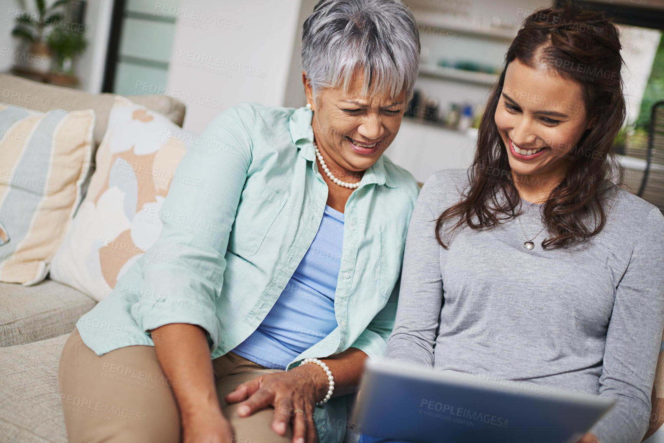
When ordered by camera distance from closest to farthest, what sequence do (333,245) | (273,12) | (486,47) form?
(333,245) < (273,12) < (486,47)

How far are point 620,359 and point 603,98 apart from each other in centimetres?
53

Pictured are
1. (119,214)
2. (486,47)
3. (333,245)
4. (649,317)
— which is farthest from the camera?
(486,47)

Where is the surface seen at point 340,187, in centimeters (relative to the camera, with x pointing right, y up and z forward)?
(2, 8, 128)

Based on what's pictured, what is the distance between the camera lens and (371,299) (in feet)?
3.99

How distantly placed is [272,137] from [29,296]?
2.62 ft

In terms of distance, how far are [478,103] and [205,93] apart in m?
2.80

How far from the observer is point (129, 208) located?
1436 millimetres

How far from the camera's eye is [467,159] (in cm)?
447

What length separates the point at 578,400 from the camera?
0.69 metres

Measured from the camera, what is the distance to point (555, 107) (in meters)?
1.04

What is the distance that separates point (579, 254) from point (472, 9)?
4774mm

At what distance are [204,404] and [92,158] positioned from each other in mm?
1039

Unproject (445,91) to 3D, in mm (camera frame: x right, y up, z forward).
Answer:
(1192, 1361, 5453)

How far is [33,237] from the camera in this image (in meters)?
1.50

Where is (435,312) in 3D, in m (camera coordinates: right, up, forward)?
(0.23, -0.20, 1.16)

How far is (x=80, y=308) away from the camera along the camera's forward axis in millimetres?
1430

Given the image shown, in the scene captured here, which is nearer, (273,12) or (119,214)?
(119,214)

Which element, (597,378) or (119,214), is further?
(119,214)

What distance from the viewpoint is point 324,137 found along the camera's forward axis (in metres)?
1.25

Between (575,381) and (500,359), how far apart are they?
0.48 feet

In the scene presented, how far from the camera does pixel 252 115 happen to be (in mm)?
1201

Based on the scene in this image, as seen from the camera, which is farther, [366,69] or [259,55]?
[259,55]
